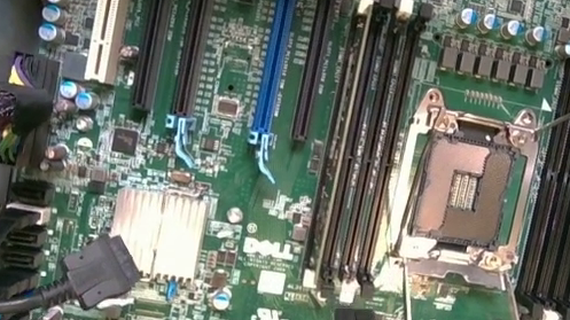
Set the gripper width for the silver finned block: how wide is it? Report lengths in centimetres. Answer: 4.5 cm.
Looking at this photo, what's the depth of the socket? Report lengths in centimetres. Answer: 25.1 cm.
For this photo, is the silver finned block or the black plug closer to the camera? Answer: The black plug.
